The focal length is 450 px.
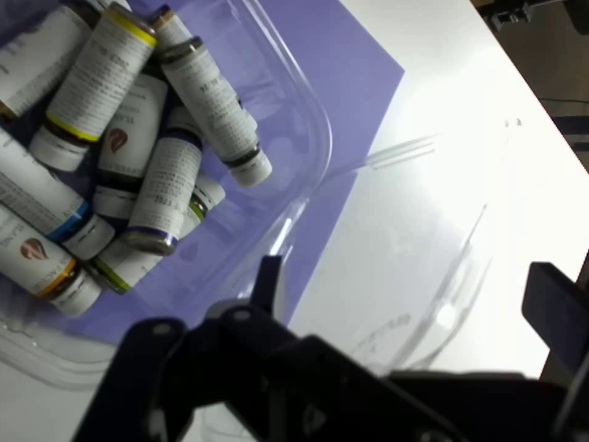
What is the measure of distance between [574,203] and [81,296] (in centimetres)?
54.7

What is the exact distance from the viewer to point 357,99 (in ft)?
1.080

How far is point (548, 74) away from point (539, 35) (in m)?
0.171

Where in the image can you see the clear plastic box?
[326, 135]

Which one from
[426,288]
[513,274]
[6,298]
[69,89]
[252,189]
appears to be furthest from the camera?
[513,274]

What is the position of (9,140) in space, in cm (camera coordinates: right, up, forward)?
(-12.3, 3.5, 20.3)

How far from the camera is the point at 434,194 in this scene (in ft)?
1.284

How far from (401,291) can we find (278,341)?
301mm

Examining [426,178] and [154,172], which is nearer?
[154,172]

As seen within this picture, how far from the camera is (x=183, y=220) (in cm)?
22.9

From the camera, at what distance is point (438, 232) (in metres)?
0.402

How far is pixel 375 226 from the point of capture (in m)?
0.358

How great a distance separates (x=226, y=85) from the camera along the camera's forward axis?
0.755 feet

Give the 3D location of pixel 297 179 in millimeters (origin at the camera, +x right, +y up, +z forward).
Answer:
(3, 29, 311)

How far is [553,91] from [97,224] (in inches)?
83.46

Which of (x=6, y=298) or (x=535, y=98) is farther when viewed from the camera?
(x=535, y=98)

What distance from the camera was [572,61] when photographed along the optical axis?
1927 millimetres

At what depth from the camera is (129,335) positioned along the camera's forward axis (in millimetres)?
108
